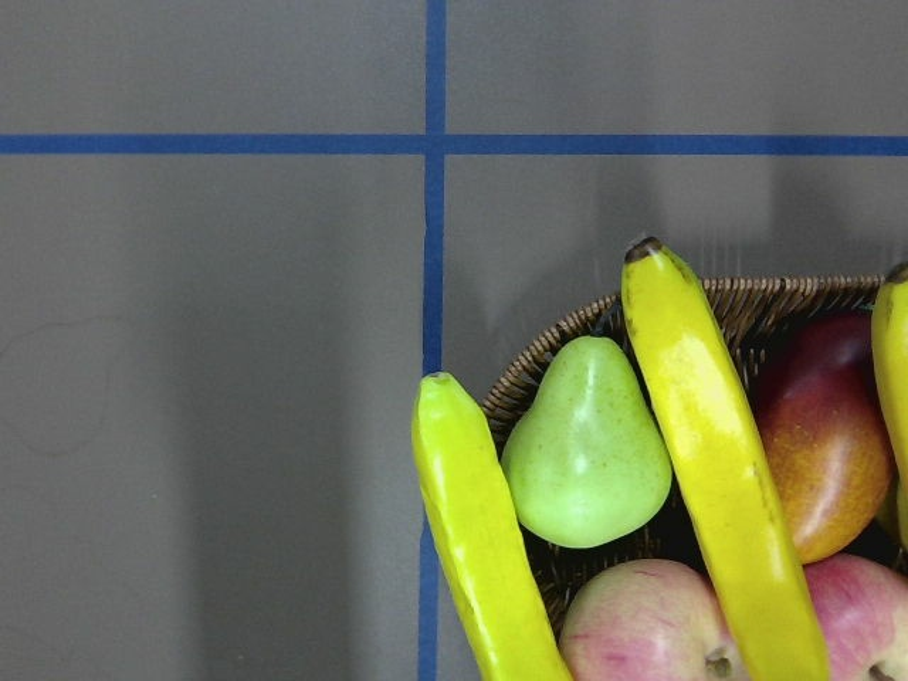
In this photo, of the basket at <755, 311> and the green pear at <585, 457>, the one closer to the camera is the green pear.
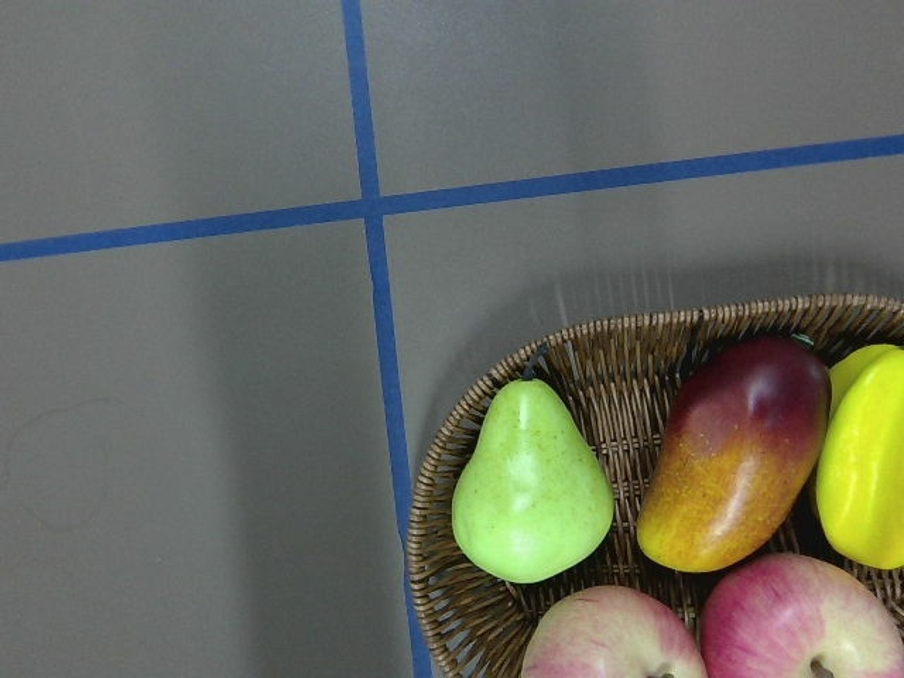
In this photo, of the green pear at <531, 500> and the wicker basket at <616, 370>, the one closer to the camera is the green pear.
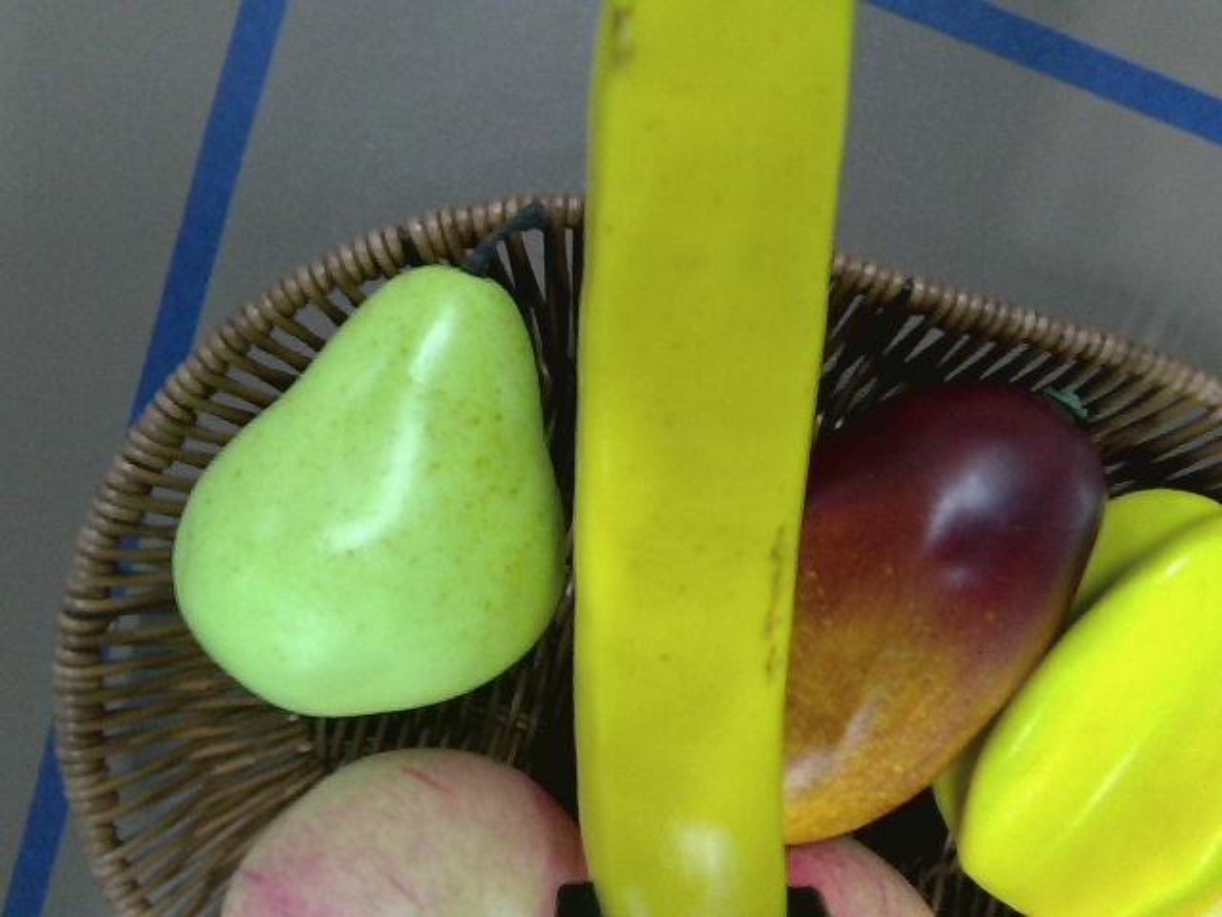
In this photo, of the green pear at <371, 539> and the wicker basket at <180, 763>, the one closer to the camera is the green pear.
